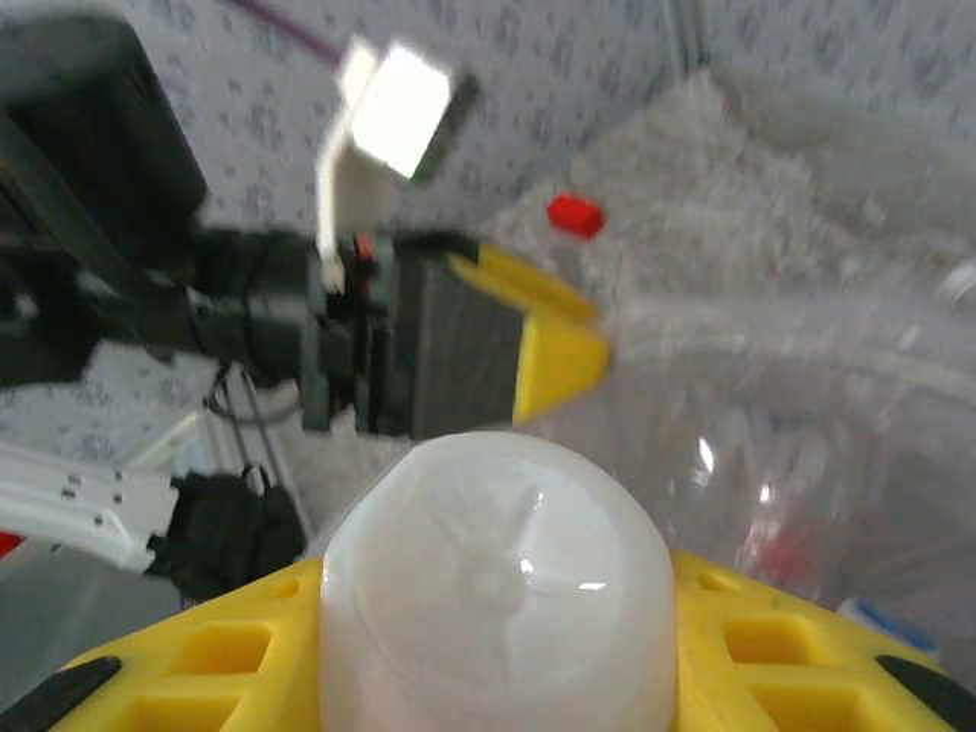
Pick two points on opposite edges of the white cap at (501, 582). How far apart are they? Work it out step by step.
Physical span: about 4.5 cm
Endpoints: (324, 582), (673, 582)
Apparent span = 673 - 324 = 349 px
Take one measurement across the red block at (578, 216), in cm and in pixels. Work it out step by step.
Physical span: about 6.6 cm
Endpoints: (548, 206), (603, 225)
Apparent span = sqrt((603 - 548)^2 + (225 - 206)^2) = 58 px
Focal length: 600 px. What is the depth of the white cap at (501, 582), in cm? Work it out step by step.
Distance = focal length * physical span / apparent span = 600 * 4.5 / 349 = 7.7 cm
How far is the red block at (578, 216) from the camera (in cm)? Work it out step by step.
Distance = focal length * physical span / apparent span = 600 * 6.6 / 58 = 68.3 cm
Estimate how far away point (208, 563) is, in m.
0.435
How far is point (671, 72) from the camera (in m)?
0.828
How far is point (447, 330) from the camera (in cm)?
18.5
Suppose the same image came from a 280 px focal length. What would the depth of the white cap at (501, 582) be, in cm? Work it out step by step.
Distance = focal length * physical span / apparent span = 280 * 4.5 / 349 = 3.6 cm
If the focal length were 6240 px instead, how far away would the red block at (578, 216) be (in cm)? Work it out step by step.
Distance = focal length * physical span / apparent span = 6240 * 6.6 / 58 = 710.1 cm
